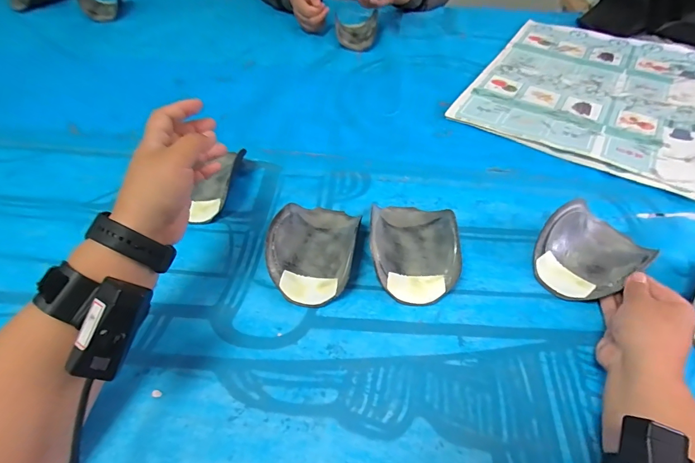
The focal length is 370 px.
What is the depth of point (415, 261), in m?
0.412
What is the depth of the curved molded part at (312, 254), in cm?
43.7
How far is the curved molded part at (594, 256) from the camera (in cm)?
43.2
